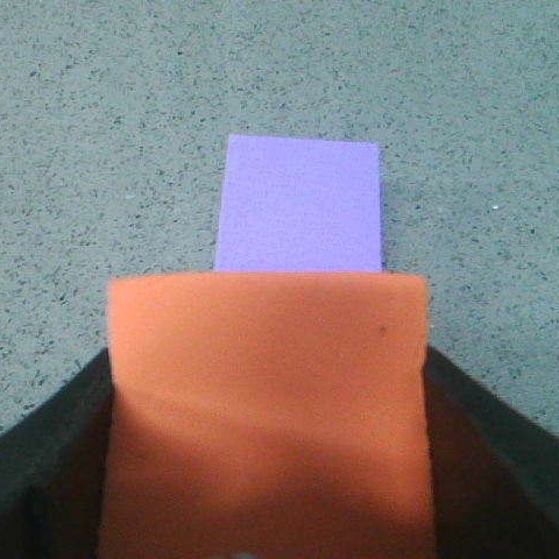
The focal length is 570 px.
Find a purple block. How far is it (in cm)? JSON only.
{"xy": [302, 198], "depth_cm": 21.7}
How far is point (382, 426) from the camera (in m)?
0.101
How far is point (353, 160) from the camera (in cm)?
22.5
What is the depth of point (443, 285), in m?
0.267
